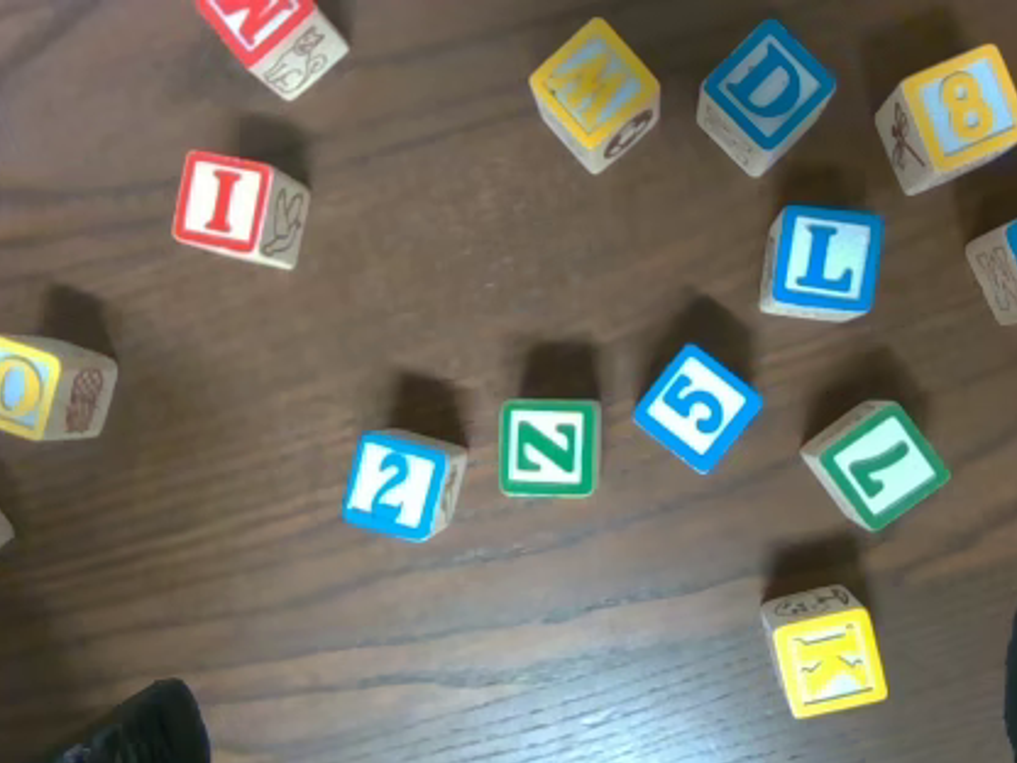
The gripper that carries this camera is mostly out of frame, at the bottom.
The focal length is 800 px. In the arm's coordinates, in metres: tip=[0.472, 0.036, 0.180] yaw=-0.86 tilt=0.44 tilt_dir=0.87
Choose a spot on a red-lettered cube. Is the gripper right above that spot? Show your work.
Red-lettered cube: pixel (240, 216)
Going straight down, the gripper lands at: (626, 537)
Offset right in the image ~ -0.124 m
Offset up in the image ~ 0.107 m
Image right, in the arm's axes = (cos(yaw), sin(yaw)) = (cos(-0.86), sin(-0.86)) = (0.652, -0.758)
Image up, in the arm's axes = (-sin(yaw), cos(yaw)) = (0.758, 0.652)
Move = offset right * image right + offset up * image up = -0.124 * (0.652, -0.758) + 0.107 * (0.758, 0.652) = (0.000, 0.164) m
New position = tip + move = (0.472, 0.036) + (0.000, 0.164) = (0.472, 0.200) m
Distance to move = sqrt(0.000**2 + 0.164**2) = 0.164 m
Lined up (within 0.02 m)? 0.164 >= 0.02, so no
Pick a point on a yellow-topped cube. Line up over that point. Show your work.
Yellow-topped cube: pixel (595, 84)
Going straight down, the gripper lands at: (626, 537)
Offset right in the image ~ -0.009 m
Offset up in the image ~ 0.145 m
Image right, in the arm's axes = (cos(yaw), sin(yaw)) = (cos(-0.86), sin(-0.86)) = (0.652, -0.758)
Image up, in the arm's axes = (-sin(yaw), cos(yaw)) = (0.758, 0.652)
Move = offset right * image right + offset up * image up = -0.009 * (0.652, -0.758) + 0.145 * (0.758, 0.652) = (0.104, 0.101) m
New position = tip + move = (0.472, 0.036) + (0.104, 0.101) = (0.576, 0.137) m
Distance to move = sqrt(0.104**2 + 0.101**2) = 0.145 m
Lined up already (within 0.02 m)? 0.145 >= 0.02, so no
